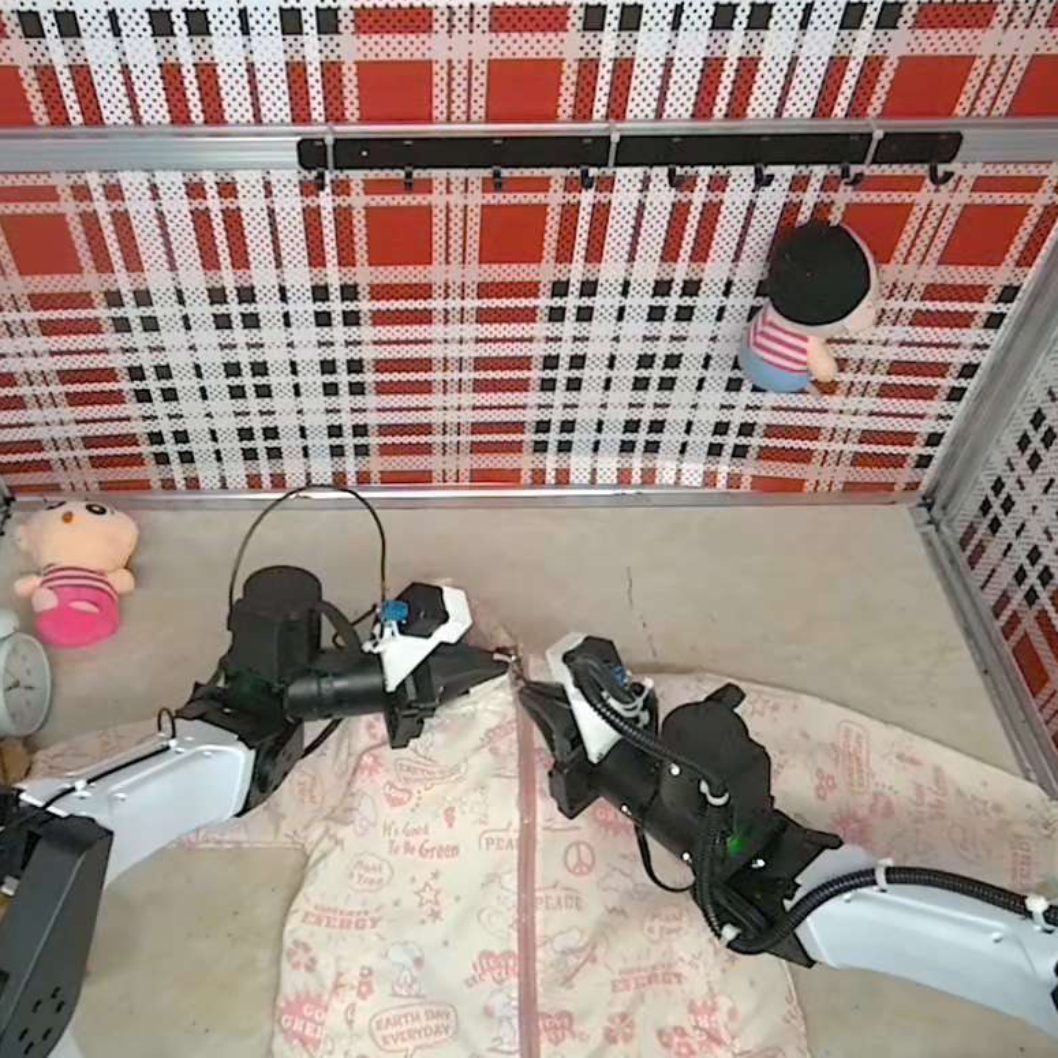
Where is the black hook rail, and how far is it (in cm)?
(406, 152), 89.5 cm
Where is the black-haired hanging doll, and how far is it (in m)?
(822, 275), 0.939 m
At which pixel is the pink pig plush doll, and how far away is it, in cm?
(81, 554), 110.3 cm
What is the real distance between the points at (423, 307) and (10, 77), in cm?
44.2
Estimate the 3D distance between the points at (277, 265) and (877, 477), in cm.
78.0
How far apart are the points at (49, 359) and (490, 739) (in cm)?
66.5
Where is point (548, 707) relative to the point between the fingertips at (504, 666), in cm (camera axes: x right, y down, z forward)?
3.2, 3.0, -2.5
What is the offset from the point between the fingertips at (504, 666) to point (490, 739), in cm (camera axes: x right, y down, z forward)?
-0.7, 6.8, 6.3
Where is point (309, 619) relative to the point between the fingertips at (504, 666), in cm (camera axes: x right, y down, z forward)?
-14.6, -4.1, -10.3
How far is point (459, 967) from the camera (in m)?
0.869
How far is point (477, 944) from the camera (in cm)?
88.5
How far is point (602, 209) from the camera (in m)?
0.995
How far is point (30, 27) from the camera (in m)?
0.850
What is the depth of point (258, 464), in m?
1.272
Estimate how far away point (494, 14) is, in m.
0.844
